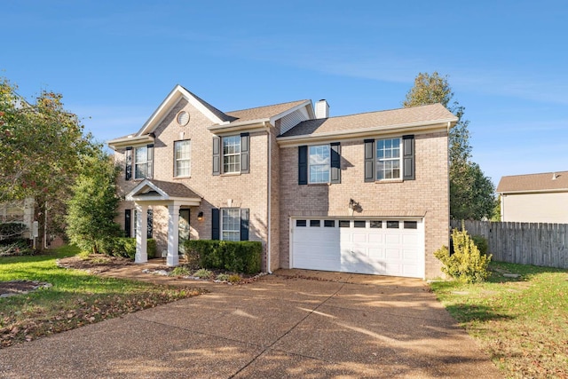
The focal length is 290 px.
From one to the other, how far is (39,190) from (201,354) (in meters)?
9.22

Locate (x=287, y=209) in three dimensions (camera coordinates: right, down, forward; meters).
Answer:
(0.17, 0.85, 12.61)

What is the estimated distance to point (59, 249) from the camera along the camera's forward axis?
18.9 m

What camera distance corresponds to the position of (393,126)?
10742 millimetres

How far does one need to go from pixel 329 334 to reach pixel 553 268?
12742 millimetres

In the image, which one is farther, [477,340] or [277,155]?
[277,155]

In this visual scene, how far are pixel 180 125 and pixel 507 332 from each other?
14.0 metres

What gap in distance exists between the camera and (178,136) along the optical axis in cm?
1416

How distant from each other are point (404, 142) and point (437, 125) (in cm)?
120

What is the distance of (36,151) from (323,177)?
9.92m

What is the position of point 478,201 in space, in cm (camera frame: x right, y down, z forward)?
(2019, 120, 2991)

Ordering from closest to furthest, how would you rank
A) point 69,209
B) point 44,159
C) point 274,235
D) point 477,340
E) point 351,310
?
point 477,340
point 351,310
point 44,159
point 274,235
point 69,209

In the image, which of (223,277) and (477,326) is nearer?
(477,326)

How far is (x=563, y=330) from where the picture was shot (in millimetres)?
5547

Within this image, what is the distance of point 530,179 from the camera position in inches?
1030

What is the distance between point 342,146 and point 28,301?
11012 mm

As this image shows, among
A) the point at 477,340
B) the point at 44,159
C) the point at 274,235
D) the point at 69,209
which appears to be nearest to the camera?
the point at 477,340

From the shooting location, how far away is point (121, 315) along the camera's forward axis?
649 centimetres

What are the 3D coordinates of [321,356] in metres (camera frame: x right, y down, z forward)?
(0.61, 2.68, 4.64)

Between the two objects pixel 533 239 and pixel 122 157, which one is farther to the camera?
pixel 122 157

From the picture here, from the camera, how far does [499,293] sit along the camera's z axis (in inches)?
322

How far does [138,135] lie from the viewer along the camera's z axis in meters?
15.0

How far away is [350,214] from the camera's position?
37.5 ft
